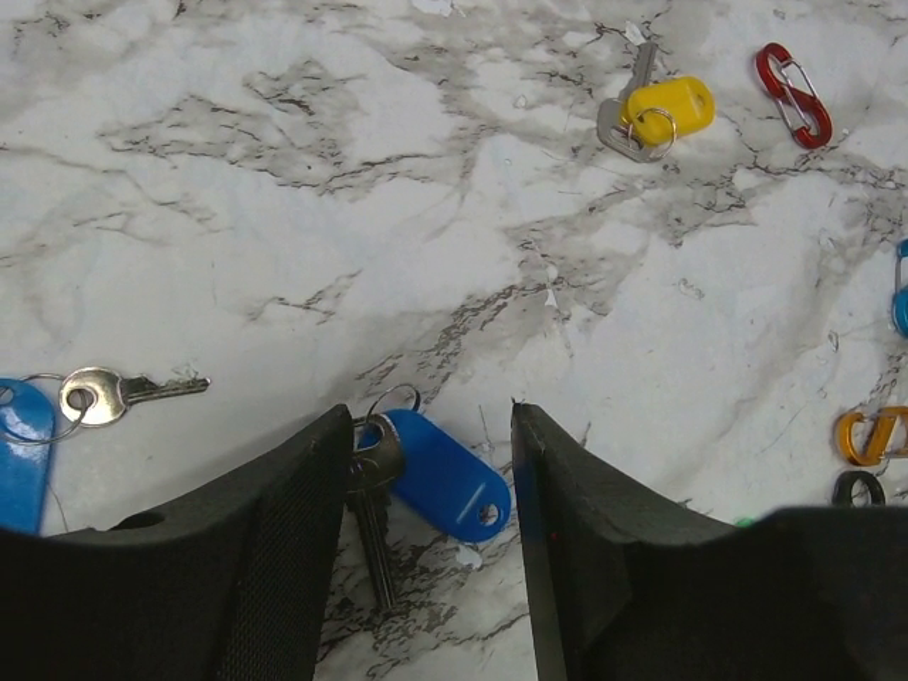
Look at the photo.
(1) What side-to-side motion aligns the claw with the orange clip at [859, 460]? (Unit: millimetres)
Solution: That's 170 mm to the right.
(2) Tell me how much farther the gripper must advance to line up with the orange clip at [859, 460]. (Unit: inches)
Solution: It's 1.0 in.
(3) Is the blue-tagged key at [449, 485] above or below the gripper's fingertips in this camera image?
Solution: The blue-tagged key at [449, 485] appears below the gripper's fingertips in the camera image.
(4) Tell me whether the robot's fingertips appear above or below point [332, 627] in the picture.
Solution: The robot's fingertips appear above point [332, 627] in the picture.
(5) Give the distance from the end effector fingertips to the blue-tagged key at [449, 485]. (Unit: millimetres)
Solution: Estimated at 24 mm.
